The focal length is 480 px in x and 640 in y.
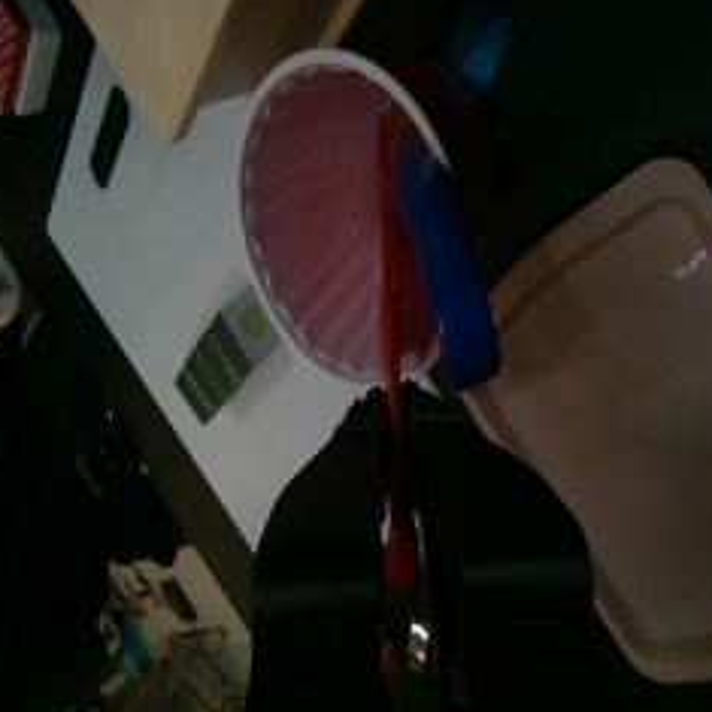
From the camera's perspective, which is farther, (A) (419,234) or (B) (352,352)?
(B) (352,352)

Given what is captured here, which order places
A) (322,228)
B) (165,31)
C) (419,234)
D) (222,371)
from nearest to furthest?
1. (419,234)
2. (165,31)
3. (322,228)
4. (222,371)

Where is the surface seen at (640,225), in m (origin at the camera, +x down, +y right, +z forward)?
(-0.048, 0.139, 0.225)

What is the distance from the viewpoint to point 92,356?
52.8 cm

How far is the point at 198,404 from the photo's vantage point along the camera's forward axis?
0.395 meters

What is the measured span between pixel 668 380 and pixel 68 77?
0.465 m

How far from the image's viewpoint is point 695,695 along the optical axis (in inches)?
11.75

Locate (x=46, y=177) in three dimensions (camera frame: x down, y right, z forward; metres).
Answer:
(-0.128, -0.295, 0.457)

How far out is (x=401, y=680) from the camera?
0.443 meters

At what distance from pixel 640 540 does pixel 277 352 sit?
0.271 m

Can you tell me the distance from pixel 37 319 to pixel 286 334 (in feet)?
1.594

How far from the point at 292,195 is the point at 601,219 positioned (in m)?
0.152

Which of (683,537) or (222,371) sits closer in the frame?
(683,537)

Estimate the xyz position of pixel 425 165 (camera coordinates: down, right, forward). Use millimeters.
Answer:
(-46, 23, 153)

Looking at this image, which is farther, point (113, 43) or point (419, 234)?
point (113, 43)

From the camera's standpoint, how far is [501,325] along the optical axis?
27.4cm

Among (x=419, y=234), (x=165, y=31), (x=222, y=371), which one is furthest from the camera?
(x=222, y=371)

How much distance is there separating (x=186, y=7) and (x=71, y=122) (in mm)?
293

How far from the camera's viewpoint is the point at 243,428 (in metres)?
0.436

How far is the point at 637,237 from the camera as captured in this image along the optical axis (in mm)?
228

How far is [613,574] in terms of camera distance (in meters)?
0.297

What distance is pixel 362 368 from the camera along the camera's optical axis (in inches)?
8.86

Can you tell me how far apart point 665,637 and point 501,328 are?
186 mm
